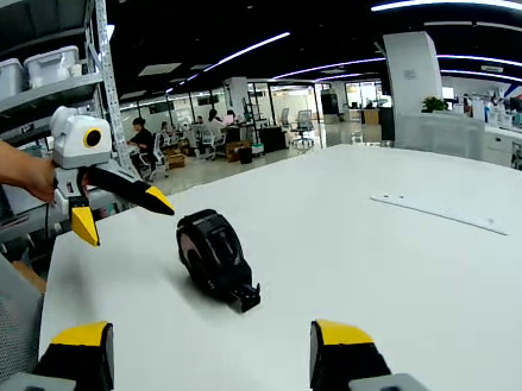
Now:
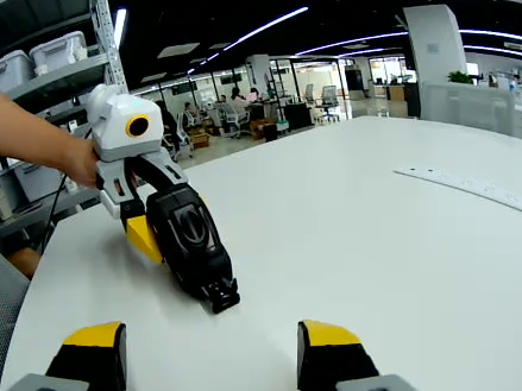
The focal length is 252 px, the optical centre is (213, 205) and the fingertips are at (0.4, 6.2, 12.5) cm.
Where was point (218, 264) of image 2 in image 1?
[242, 273]
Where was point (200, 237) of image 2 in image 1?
[233, 252]
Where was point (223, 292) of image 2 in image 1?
[248, 295]
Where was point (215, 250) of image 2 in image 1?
[239, 262]
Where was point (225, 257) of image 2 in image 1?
[247, 267]
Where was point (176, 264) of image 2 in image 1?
[210, 273]
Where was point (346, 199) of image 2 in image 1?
[330, 223]
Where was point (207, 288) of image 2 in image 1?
[234, 292]
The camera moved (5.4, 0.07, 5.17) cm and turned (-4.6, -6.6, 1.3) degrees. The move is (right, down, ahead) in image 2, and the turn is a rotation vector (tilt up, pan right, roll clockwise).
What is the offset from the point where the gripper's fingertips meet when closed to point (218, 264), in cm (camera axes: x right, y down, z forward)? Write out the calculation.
Same point in image 1: (242, 273)
Lens distortion: small
With the camera's turn undone = (242, 273) rotated by (4.6, 6.6, -1.3) degrees = (272, 252)
Disparity in x = 272 − 218 = 54 px
Pixels from centre = 272 − 213 = 59 px
Depth = (focal length × move right − pixels from centre × move ahead) / disparity = (252 × 5.4 − 59 × 5.17) / 54 = (1360.8 − 305.03) / 54 = 1055.77 / 54 = 19.6 cm
Right of the camera = (x − centre x) × depth / focal length = (218 − 213) × 19.6 / 252 = 0.4 cm
Down from the camera = (y − centre y) × depth / focal length = (264 − 205) × 19.6 / 252 = 4.6 cm
Offset = (right, down, depth) − fingertips = (0.4, 4.6, 19.6) − (0.4, 6.2, 12.5) = (0.0, -1.6, 7.1) cm
Between the fingers? no
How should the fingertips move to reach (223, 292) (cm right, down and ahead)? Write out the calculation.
Same point in image 1: (248, 295)
Lens distortion: small
With the camera's turn undone = (248, 295) rotated by (4.6, 6.6, -1.3) degrees = (279, 273)
Disparity in x = 279 − 223 = 56 px
Pixels from centre = 279 − 213 = 66 px
Depth = (focal length × move right − pixels from centre × move ahead) / disparity = (252 × 5.4 − 66 × 5.17) / 56 = (1360.8 − 341.22) / 56 = 1019.58 / 56 = 18.2 cm
Right of the camera ≈ 0.7 cm
Down from the camera ≈ 6.5 cm
Offset = (right, down, depth) − fingertips = (0.7, 6.5, 18.2) − (0.4, 6.2, 12.5) = (0.3, 0.3, 5.7) cm
Between the fingers? no
